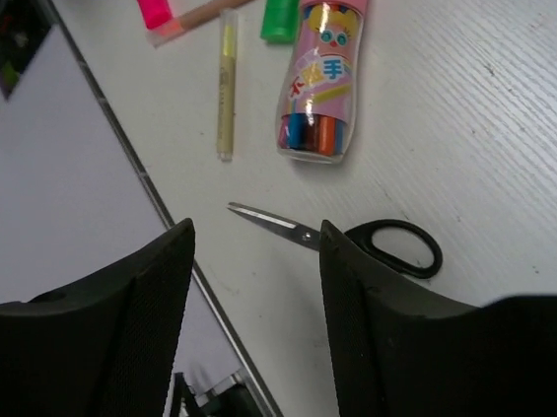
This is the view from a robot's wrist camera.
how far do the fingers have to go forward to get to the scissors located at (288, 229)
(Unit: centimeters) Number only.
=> 7.0
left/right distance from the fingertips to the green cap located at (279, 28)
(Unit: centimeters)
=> 1.0 to the right
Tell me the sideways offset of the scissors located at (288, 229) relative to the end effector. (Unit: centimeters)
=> 1.7 to the right
